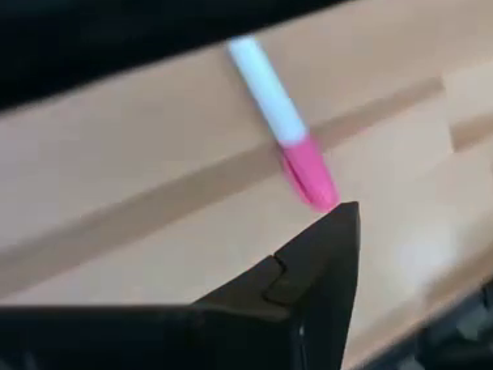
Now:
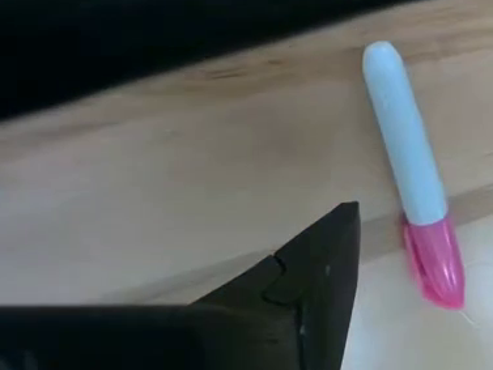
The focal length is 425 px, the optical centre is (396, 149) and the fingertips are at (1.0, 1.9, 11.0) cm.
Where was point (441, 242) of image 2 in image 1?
[308, 160]
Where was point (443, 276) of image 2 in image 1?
[318, 189]
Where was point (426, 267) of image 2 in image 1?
[304, 184]
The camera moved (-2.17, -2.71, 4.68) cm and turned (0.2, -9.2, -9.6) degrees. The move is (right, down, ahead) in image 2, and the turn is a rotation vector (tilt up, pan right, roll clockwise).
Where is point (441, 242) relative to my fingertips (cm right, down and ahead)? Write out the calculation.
Match in image 1: (308, 160)
Lens distortion: small
With the camera's turn undone = (308, 160) rotated by (-0.2, 9.2, 9.6) degrees = (376, 152)
Parallax in y = 152 - 242 = -90 px
Pixels from centre = 152 - 149 = 3 px
Depth = (focal length * move down - pixels from centre * move ahead) / parallax = (425 * (-2.71) - 3 * 4.68) / (-90) = (-1151.75 - 14.04) / (-90) = -1165.79 / (-90) = 13.0 cm
Right of the camera = (x - centre x) * depth / focal length = (441 - 396) * 13.0 / 425 = 1.4 cm
Down from the camera = (y - centre y) * depth / focal length = (242 - 149) * 13.0 / 425 = 2.8 cm
From the fingertips = (right, down, depth) - fingertips = (1.4, 2.8, 13.0) - (1.0, 1.9, 11.0) = (0.4, 0.9, 2.0) cm
Between the fingers? no
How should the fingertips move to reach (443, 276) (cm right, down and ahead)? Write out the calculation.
Match in image 1: (318, 189)
Lens distortion: small
With the camera's turn undone = (318, 189) rotated by (-0.2, 9.2, 9.6) degrees = (381, 182)
Parallax in y = 182 - 276 = -94 px
Pixels from centre = 182 - 149 = 33 px
Depth = (focal length * move down - pixels from centre * move ahead) / parallax = (425 * (-2.71) - 33 * 4.68) / (-94) = (-1151.75 - 154.44) / (-94) = -1306.19 / (-94) = 13.9 cm
Right of the camera = (x - centre x) * depth / focal length = (443 - 396) * 13.9 / 425 = 1.5 cm
Down from the camera = (y - centre y) * depth / focal length = (276 - 149) * 13.9 / 425 = 4.2 cm
From the fingertips = (right, down, depth) - fingertips = (1.5, 4.2, 13.9) - (1.0, 1.9, 11.0) = (0.5, 2.3, 2.9) cm
Between the fingers? no
